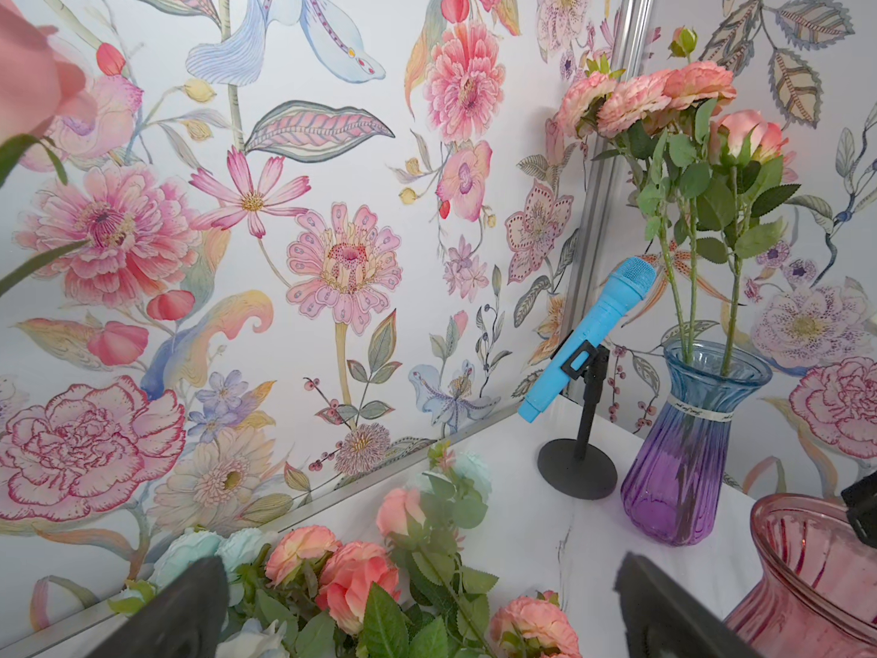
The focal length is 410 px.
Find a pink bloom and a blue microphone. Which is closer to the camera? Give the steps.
Pink bloom: pixel (78, 449), depth ≈ 37.1 cm
Blue microphone: pixel (631, 281), depth ≈ 48.2 cm
Depths: 37.1 < 48.2
Answer: pink bloom
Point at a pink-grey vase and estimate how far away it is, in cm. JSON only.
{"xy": [847, 612], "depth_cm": 21.5}
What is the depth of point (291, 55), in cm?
37.2
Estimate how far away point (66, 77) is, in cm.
13.6
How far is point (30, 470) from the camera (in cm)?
35.4
